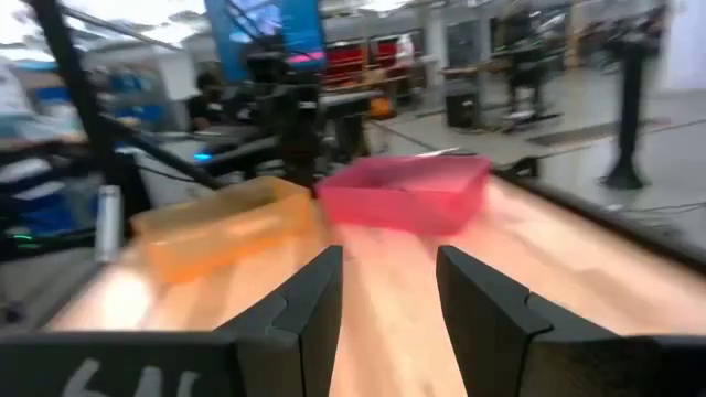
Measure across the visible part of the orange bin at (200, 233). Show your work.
Real span: about 25.7 cm
Edge pixels: (143, 253), (310, 202)
Span in the image = sqrt((310 - 143)^2 + (253 - 202)^2) = 175 px
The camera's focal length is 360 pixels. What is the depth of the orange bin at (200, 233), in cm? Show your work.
Depth = focal length * real span / span in the image = 360 * 25.7 / 175 = 52.9 cm
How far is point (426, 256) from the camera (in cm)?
48.2
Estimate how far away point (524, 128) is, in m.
3.816
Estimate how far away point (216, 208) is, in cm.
68.9
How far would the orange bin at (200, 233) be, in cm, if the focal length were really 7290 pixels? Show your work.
Depth = focal length * real span / span in the image = 7290 * 25.7 / 175 = 1070.6 cm
